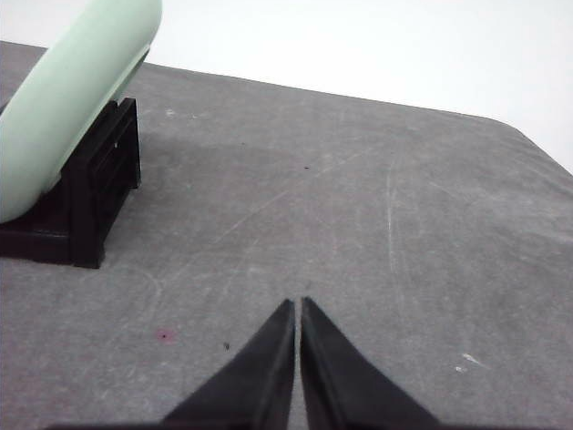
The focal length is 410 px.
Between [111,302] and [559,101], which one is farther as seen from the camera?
[559,101]

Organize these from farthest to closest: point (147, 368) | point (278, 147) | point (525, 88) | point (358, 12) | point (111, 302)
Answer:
point (525, 88) → point (358, 12) → point (278, 147) → point (111, 302) → point (147, 368)

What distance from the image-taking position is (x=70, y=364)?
0.223 m

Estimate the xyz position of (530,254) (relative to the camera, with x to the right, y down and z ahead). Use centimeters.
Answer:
(22.6, 3.7, 37.8)

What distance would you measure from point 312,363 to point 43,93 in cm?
17.8

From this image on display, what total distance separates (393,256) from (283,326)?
0.840ft

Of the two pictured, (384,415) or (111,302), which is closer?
(384,415)

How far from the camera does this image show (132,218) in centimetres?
33.4

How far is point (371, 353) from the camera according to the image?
258mm

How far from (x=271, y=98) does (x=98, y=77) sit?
43.3 cm

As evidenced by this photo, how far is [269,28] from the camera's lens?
0.640 meters

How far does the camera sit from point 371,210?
0.400m

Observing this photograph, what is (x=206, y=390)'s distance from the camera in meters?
0.076

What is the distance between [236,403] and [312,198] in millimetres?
336

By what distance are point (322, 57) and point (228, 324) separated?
20.62 inches

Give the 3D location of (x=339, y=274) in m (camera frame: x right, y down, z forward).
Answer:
(0.041, 0.046, 0.315)

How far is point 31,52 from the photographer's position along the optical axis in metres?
0.628

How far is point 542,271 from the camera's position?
0.358 metres

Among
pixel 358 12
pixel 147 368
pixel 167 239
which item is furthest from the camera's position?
pixel 358 12

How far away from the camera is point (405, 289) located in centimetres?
31.3

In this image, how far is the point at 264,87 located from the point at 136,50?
45.5cm

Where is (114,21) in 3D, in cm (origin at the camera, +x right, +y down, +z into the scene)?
(-8.7, -9.8, 21.1)

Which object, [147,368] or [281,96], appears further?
[281,96]
